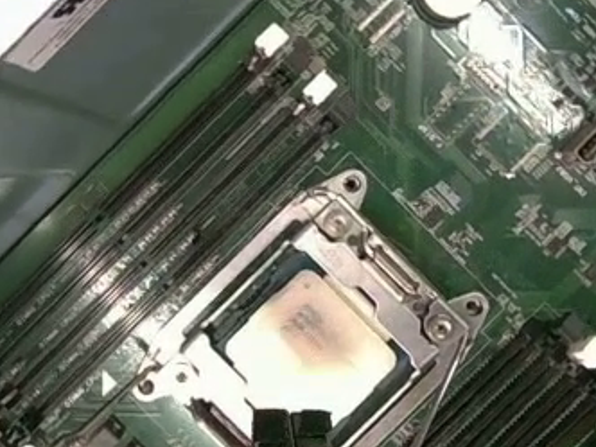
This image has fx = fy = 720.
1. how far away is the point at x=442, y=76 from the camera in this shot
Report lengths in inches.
about 9.1 inches
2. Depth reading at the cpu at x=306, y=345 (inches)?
about 9.0 inches
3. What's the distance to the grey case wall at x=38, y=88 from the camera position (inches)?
about 5.3 inches
